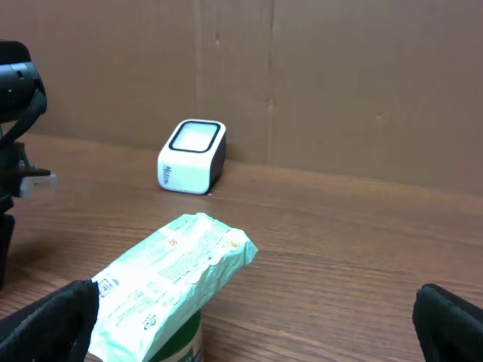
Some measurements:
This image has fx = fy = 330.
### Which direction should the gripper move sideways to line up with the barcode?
left

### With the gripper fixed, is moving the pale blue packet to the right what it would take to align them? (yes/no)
yes

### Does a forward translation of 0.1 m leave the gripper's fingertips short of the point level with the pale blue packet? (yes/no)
no

